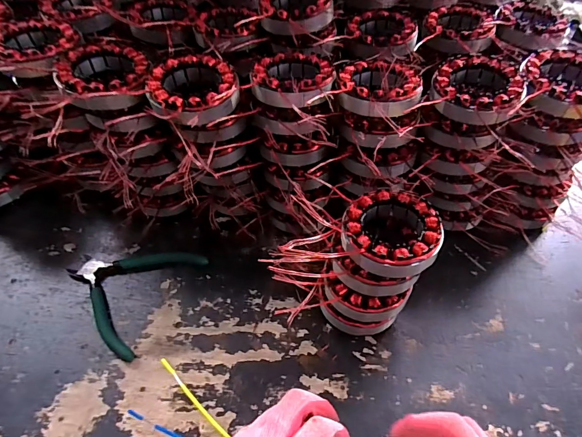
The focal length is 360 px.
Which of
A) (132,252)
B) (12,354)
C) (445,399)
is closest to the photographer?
(445,399)

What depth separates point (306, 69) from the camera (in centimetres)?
40.0

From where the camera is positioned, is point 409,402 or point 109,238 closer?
point 409,402

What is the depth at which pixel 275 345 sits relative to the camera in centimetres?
37.4

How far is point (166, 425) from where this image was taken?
12.93 inches

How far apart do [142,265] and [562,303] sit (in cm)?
48.6

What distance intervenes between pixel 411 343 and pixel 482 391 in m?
0.076

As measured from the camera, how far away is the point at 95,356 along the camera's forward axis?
37.5cm

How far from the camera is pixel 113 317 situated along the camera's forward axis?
40.2 centimetres

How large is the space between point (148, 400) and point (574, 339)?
428 millimetres

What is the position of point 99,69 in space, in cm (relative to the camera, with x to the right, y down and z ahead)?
(-19.9, -15.7, 40.2)

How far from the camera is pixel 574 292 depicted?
1.262ft

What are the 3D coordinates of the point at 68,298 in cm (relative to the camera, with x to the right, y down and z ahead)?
(-24.2, 8.8, 42.3)

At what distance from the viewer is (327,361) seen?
35.8cm

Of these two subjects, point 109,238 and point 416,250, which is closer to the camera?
point 416,250

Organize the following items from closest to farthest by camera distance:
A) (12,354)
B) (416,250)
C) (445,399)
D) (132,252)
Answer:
(416,250) → (445,399) → (12,354) → (132,252)

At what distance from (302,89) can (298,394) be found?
0.267m

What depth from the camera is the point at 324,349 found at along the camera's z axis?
0.367m

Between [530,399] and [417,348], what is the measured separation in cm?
11.0

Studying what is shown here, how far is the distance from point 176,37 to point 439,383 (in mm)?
496

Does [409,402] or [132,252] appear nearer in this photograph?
[409,402]

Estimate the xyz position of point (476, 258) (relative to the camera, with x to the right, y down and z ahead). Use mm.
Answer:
(229, 50, 425)

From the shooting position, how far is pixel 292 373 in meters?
0.353
